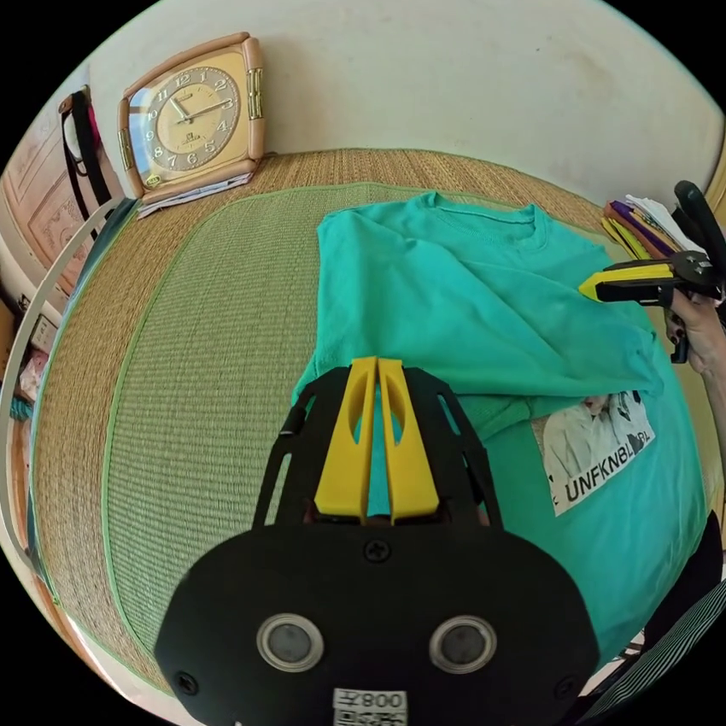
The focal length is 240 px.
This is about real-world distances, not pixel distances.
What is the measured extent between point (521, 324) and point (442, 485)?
25.2cm

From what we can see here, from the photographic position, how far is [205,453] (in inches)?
7.41

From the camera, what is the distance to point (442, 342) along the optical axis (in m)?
0.229

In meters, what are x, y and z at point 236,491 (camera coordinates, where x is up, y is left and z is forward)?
(-0.112, 0.113, 0.177)

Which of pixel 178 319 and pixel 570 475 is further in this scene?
pixel 178 319

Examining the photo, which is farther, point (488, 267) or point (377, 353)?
point (488, 267)

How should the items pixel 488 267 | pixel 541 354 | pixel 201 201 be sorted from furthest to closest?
pixel 201 201 > pixel 488 267 > pixel 541 354

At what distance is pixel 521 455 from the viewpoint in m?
0.183

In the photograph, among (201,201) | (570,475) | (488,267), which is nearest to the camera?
(570,475)

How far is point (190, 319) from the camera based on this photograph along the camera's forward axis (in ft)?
0.840

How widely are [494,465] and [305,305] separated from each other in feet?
0.833

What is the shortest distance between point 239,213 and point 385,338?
37.8cm

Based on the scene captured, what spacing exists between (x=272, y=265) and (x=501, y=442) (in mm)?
338

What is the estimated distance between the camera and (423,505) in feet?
0.196

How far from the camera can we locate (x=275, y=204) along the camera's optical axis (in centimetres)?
36.8

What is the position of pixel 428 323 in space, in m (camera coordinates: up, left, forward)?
(0.041, -0.067, 0.240)

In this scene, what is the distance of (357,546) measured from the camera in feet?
0.154

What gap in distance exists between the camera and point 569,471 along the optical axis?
17.2 cm

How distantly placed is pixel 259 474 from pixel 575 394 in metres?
0.330

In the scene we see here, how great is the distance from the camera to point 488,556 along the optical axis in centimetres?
4.1

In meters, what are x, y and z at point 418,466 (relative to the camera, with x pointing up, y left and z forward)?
(-0.033, -0.017, 0.070)

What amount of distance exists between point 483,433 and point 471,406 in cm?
2.6

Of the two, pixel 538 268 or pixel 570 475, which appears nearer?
pixel 570 475
